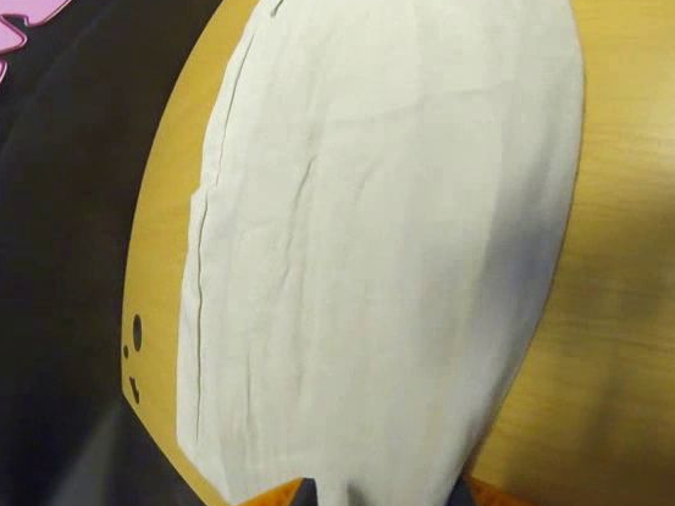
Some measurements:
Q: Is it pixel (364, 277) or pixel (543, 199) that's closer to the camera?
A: Pixel (543, 199) is nearer.
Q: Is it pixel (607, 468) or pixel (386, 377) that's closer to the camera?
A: Pixel (607, 468) is nearer.
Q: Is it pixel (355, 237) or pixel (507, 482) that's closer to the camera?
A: Pixel (507, 482) is nearer.
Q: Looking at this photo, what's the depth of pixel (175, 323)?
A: Looks like 0.389 m.
